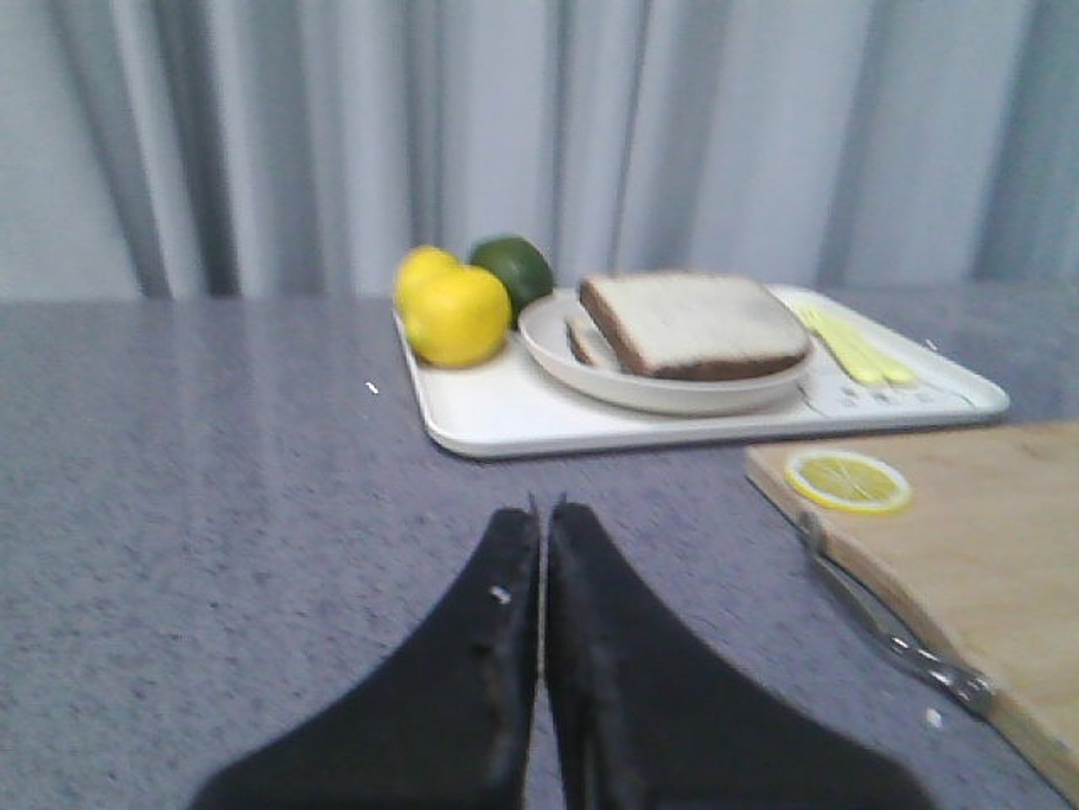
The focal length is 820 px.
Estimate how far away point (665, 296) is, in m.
0.556
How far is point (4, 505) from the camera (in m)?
0.390
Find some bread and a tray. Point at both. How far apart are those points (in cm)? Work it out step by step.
Bread: at (676, 324), depth ≈ 52.7 cm
Tray: at (499, 409), depth ≈ 50.9 cm
Difference in the image plane ≈ 12.4 cm
Depth difference = 52.7 − 50.9 = 1.8 cm
Straight-line distance = √(difference in the image plane² + depth difference²) = √(12.4² + 1.8²) = 12.5 cm
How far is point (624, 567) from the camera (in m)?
0.099
